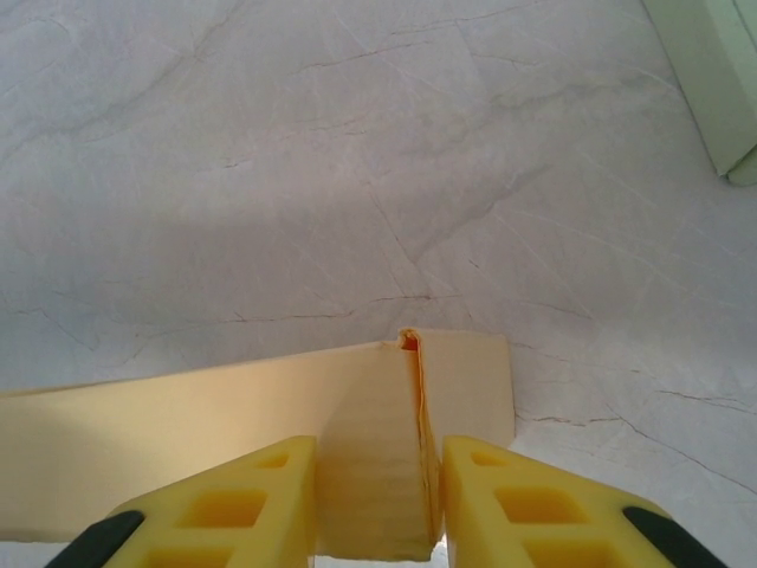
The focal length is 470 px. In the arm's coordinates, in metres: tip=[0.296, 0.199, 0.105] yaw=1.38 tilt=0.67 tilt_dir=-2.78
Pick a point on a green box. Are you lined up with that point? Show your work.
Green box: at (710, 71)
Where the gripper would land if it went straight down: (380, 461)
Offset right in the picture ≈ 0.078 m
Offset up in the picture ≈ 0.100 m
Picture right, in the arm's axes = (cos(yaw), sin(yaw)) = (cos(1.38), sin(1.38)) = (0.190, 0.982)
Picture up, in the arm's axes = (-sin(yaw), cos(yaw)) = (-0.982, 0.190)
Move = offset right × picture right + offset up × picture up = 0.078 × (0.190, 0.982) + 0.100 × (-0.982, 0.190) = (-0.083, 0.096) m
Goal = tip + move = (0.296, 0.199) + (-0.083, 0.096) = (0.213, 0.295) m
Distance to move = √((-0.083)² + 0.096²) = 0.127 m
Lined up (within 0.02 m)? 0.127 ≥ 0.02, so no
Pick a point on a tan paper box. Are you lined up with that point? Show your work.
Tan paper box: at (176, 451)
Where the gripper would land if it went straight down: (380, 461)
Offset right in the picture ≈ -0.050 m
Offset up in the picture ≈ -0.003 m
Picture right, in the arm's axes = (cos(yaw), sin(yaw)) = (cos(1.38), sin(1.38)) = (0.190, 0.982)
Picture up, in the arm's axes = (-sin(yaw), cos(yaw)) = (-0.982, 0.190)
Move = offset right × picture right + offset up × picture up = -0.050 × (0.190, 0.982) + (-0.003) × (-0.982, 0.190) = (-0.007, -0.050) m
Goal = tip + move = (0.296, 0.199) + (-0.007, -0.050) = (0.289, 0.149) m
Distance to move = √((-0.007)² + (-0.050)²) = 0.050 m
Lined up (within 0.02 m)? 0.050 ≥ 0.02, so no
